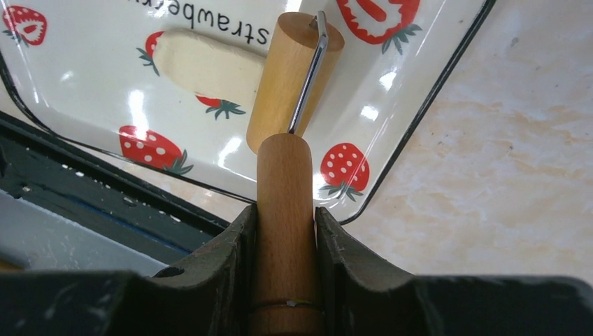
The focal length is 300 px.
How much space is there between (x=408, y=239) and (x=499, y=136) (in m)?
0.14

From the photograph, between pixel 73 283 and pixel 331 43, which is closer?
pixel 73 283

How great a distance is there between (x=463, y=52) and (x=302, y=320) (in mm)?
194

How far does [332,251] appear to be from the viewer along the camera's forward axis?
0.293 feet

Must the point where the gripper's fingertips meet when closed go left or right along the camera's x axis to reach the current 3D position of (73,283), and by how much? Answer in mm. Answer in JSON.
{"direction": "left", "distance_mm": 21}

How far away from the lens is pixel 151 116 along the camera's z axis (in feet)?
0.93

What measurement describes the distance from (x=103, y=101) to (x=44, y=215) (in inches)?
11.00

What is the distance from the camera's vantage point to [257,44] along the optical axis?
8.67 inches

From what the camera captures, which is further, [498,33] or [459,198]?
[459,198]

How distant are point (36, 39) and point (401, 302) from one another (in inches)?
13.71

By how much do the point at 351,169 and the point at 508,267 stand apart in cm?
21.0

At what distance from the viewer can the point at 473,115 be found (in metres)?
0.22

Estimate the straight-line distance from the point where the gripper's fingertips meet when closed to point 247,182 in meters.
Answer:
0.17

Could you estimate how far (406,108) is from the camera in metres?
0.23

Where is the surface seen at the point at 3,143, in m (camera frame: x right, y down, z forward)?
(-0.351, -0.031, 0.358)

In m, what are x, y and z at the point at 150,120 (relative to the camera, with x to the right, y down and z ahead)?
(-0.140, -0.048, 0.288)

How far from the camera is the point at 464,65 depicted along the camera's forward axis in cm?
20.3

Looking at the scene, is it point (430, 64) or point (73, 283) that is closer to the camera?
point (73, 283)

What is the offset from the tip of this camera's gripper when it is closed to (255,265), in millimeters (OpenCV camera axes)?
(-10, 12, -46)

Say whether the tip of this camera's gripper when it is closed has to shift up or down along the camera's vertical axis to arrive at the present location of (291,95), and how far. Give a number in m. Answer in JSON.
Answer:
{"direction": "up", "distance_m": 0.063}

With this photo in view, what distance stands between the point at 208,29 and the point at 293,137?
5.02 inches

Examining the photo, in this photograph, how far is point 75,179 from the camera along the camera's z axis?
14.73 inches

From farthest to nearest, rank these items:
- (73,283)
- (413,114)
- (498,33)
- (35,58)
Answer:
(35,58), (413,114), (498,33), (73,283)

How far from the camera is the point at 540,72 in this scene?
0.20 m

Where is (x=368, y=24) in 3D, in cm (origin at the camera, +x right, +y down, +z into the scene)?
(4.7, -9.5, 19.8)

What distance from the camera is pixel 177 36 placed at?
0.720 feet

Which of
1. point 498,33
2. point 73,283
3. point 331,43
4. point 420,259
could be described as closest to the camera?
point 73,283
